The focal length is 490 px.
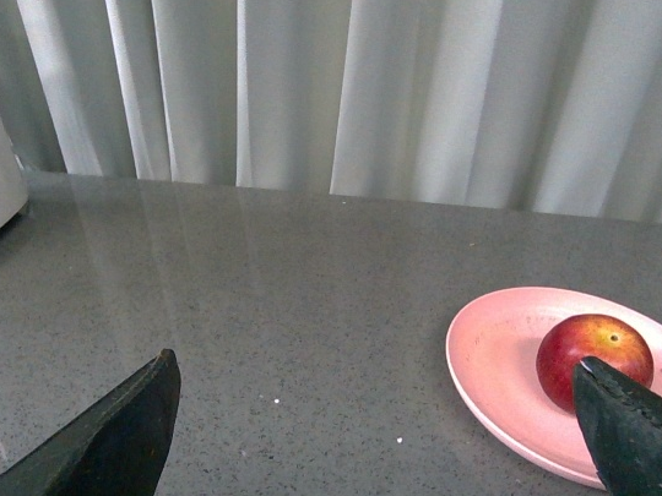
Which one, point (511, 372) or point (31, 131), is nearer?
point (511, 372)

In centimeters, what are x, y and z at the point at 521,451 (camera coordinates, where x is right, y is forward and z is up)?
(13.2, 33.1, -14.0)

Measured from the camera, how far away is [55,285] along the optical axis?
0.55 metres

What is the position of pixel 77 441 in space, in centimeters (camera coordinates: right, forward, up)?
(-3.8, 7.1, -2.9)

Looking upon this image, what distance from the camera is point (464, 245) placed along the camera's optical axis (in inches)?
24.92

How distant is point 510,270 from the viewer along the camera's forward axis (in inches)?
22.95

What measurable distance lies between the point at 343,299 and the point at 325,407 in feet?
0.50

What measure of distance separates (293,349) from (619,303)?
1.172ft

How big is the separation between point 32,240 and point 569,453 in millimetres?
656

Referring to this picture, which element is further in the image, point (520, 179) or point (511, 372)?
point (520, 179)

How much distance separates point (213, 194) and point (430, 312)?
1.384ft

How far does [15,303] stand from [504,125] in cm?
63.4

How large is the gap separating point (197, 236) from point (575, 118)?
1.715 feet

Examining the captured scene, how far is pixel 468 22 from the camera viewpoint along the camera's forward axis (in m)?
0.61

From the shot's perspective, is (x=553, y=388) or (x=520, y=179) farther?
(x=520, y=179)

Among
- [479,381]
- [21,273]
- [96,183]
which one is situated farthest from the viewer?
[96,183]

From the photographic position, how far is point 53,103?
775 mm

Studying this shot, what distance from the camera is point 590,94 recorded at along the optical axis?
0.63 meters

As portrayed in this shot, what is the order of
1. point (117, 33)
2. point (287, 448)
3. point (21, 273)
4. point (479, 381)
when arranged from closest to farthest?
point (287, 448), point (479, 381), point (21, 273), point (117, 33)

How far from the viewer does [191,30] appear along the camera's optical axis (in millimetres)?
667

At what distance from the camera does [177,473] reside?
0.34 meters

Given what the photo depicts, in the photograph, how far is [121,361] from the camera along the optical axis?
439mm

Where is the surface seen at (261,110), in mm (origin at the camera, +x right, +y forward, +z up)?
(-99, 705, 196)
